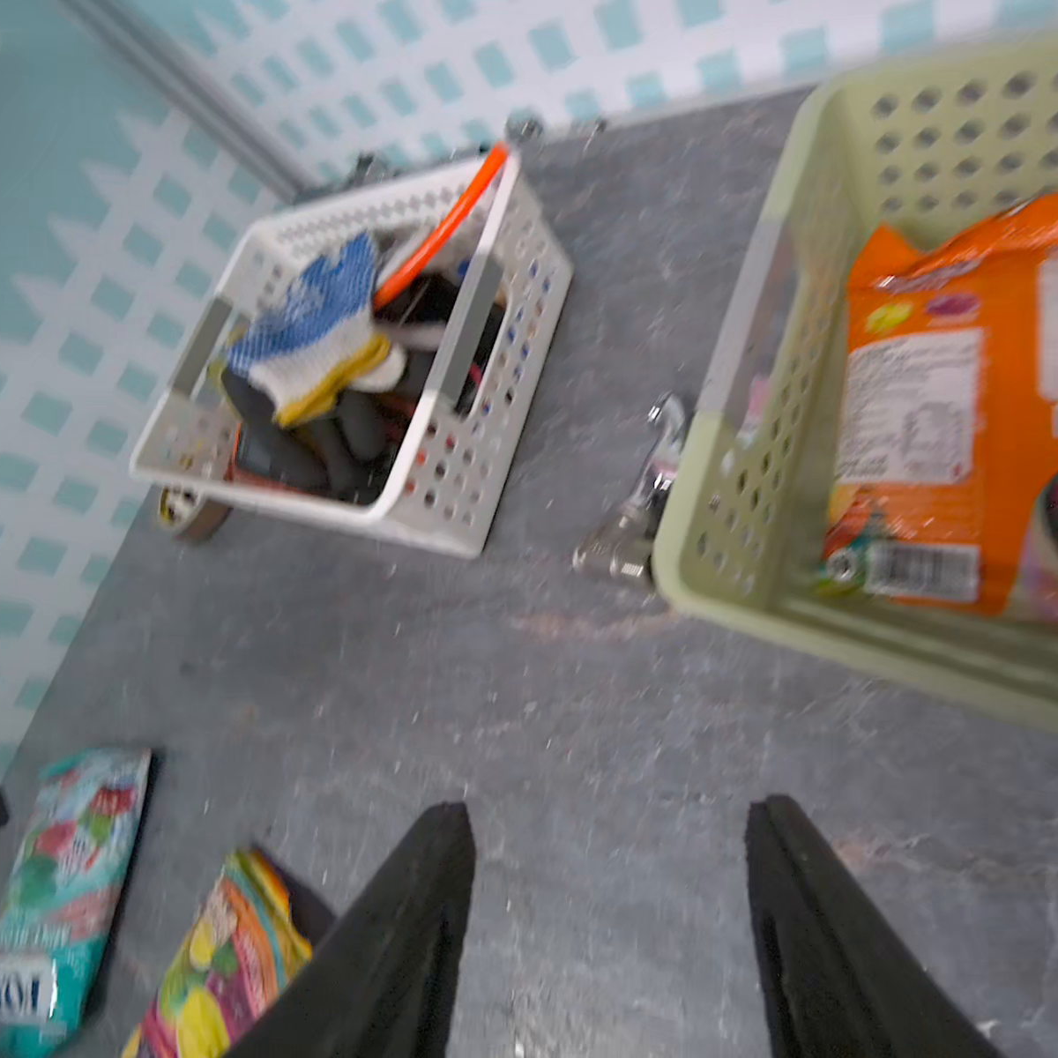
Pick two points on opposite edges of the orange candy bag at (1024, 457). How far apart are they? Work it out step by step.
Actual size: about 15.9 cm
Opposite edges: (1006, 614), (1055, 195)
Apparent size = sqrt((1055 - 1006)^2 + (614 - 195)^2) = 422 px
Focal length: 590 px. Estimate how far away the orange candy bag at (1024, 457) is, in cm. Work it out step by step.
Depth = focal length * actual size / apparent size = 590 * 15.9 / 422 = 22.2 cm
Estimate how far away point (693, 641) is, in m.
0.274
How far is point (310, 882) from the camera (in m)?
0.328
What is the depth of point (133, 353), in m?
0.616
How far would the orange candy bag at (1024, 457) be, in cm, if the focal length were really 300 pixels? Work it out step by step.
Depth = focal length * actual size / apparent size = 300 * 15.9 / 422 = 11.3 cm
